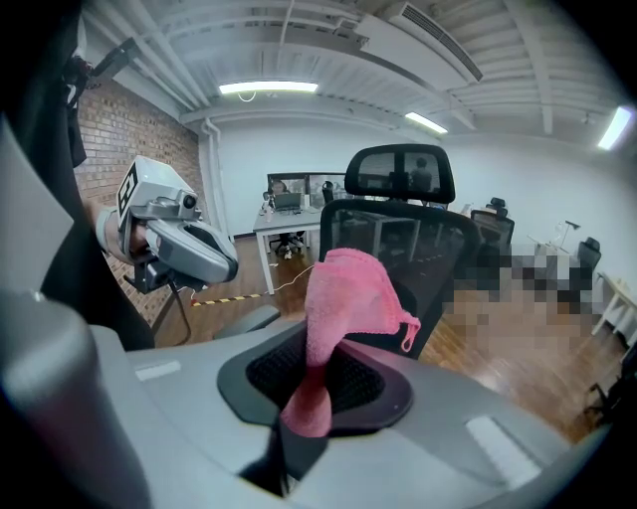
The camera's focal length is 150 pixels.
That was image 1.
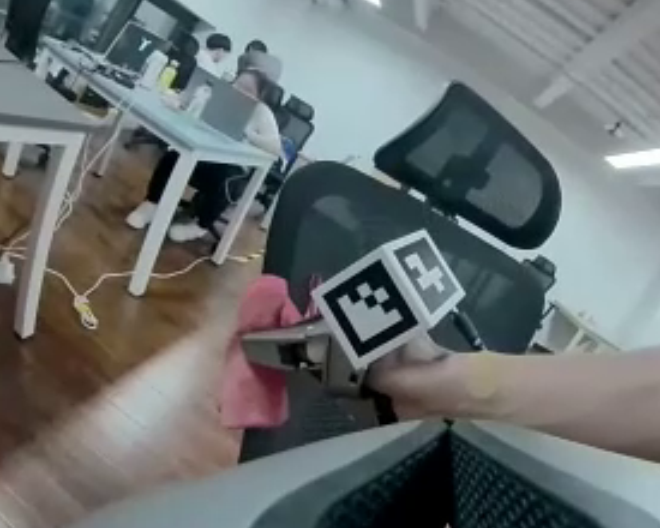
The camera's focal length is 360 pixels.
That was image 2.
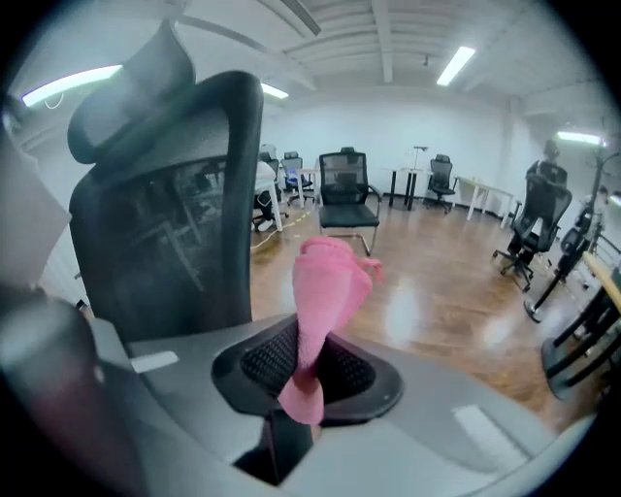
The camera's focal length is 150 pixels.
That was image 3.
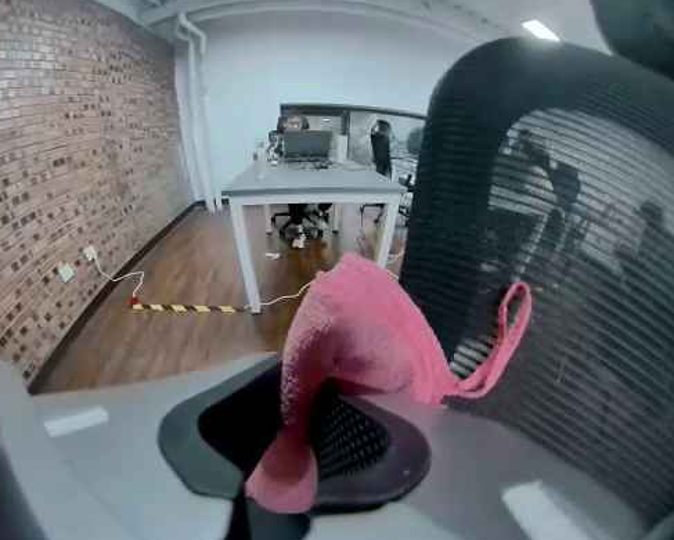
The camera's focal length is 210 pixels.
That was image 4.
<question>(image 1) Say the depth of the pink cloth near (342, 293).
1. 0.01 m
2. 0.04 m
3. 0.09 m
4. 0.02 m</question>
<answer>3.</answer>
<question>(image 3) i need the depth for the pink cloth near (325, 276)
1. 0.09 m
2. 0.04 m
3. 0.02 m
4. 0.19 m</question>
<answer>1.</answer>
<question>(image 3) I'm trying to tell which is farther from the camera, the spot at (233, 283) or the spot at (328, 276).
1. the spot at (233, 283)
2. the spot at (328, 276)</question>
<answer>1.</answer>
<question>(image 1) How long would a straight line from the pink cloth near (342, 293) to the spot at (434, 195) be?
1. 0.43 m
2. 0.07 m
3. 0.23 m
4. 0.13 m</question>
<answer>1.</answer>
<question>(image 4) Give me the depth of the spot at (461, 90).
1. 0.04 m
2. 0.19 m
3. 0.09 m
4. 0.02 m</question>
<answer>3.</answer>
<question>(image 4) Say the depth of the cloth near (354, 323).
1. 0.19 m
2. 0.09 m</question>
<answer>2.</answer>
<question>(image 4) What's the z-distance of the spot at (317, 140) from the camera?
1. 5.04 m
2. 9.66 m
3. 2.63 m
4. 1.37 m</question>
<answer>4.</answer>
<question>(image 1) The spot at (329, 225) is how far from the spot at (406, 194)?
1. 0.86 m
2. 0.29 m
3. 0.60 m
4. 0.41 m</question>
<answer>2.</answer>
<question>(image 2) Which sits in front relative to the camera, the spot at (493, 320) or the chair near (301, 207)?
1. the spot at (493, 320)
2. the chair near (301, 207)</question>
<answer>2.</answer>
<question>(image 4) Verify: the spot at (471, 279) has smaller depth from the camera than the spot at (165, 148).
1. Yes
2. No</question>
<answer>1.</answer>
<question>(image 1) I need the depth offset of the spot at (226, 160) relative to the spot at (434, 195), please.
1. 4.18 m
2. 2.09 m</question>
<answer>2.</answer>
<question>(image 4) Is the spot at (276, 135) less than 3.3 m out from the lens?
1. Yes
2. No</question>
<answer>1.</answer>
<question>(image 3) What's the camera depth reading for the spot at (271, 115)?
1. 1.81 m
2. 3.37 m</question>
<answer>2.</answer>
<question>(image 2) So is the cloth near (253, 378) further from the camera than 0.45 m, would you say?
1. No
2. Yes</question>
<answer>1.</answer>
